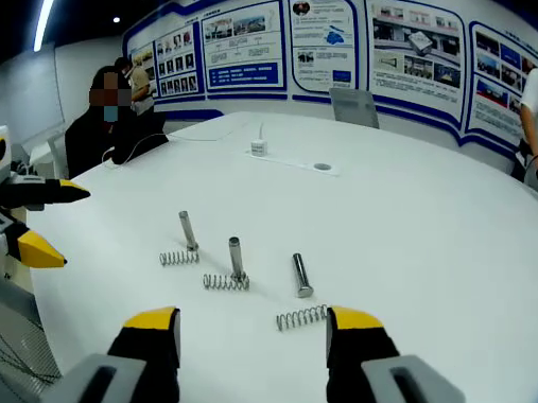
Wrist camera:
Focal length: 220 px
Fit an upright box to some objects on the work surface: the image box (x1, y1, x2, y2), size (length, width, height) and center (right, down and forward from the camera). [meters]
metal pin: [229, 236, 246, 280], [0.012, 0.010, 0.056], [-0.034, 0.064, 0.233] m

